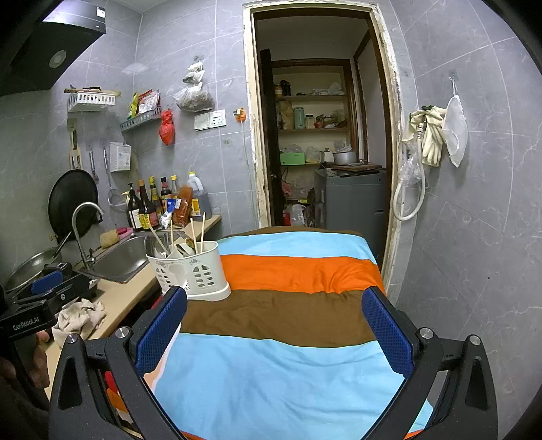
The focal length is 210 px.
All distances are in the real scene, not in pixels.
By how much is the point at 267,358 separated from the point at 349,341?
0.471ft

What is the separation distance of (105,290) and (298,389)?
0.610m

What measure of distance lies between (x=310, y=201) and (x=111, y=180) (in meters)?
1.658

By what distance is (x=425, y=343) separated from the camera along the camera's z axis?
0.056 metres

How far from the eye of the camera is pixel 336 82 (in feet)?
5.802

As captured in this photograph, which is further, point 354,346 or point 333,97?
point 333,97

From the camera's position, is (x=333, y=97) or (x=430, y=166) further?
(x=333, y=97)

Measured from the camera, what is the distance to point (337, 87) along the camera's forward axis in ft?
5.819

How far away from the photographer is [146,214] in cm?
90.1

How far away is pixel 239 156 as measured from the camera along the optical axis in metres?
0.972

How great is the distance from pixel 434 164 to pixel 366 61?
1342 mm

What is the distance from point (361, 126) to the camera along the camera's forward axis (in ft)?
5.954

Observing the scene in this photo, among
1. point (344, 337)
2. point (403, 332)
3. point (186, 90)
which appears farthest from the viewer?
point (186, 90)

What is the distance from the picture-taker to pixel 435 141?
0.610m

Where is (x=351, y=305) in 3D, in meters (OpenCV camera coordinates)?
(0.166, 0.162, 0.394)

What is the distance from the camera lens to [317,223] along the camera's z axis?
185.0 centimetres

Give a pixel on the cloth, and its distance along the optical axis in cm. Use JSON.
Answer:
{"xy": [288, 372], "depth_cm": 26.0}

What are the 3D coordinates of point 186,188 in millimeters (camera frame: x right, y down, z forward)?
(-434, -200, 968)
